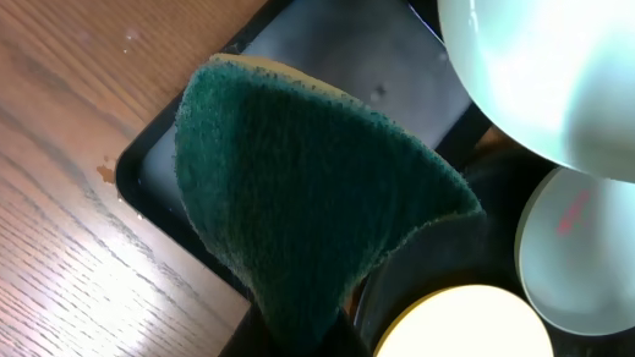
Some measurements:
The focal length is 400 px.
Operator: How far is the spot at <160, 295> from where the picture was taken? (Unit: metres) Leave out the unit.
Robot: 0.302
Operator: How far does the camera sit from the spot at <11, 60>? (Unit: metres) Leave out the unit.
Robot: 0.262
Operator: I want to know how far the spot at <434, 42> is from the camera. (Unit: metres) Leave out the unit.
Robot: 0.344
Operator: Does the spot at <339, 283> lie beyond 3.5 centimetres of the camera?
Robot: Yes
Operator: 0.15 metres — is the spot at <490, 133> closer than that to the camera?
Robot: No
